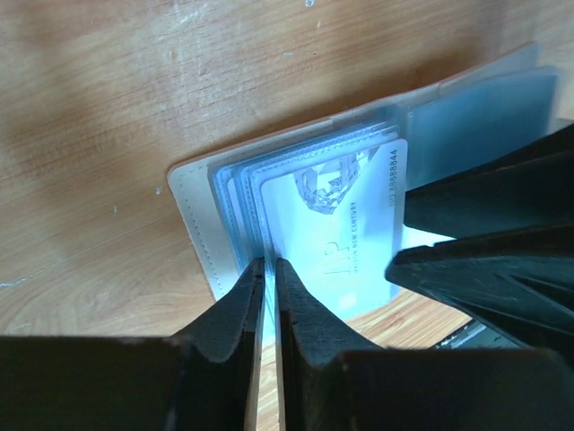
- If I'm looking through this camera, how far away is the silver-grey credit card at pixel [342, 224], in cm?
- 15.0 centimetres
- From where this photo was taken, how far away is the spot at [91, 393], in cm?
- 2.9 centimetres
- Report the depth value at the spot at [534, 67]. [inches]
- 7.3 inches
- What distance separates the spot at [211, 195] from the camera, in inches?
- 5.2 inches
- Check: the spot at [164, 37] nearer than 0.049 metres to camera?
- No
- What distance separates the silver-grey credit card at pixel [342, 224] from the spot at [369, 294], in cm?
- 4.4 centimetres
